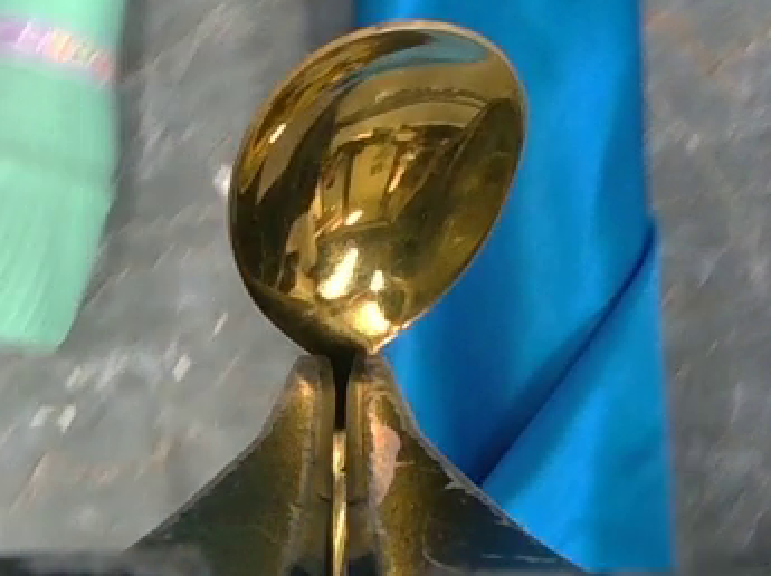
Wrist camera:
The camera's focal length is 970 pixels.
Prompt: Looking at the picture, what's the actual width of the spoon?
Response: 4.7 centimetres

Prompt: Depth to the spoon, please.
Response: 13.2 centimetres

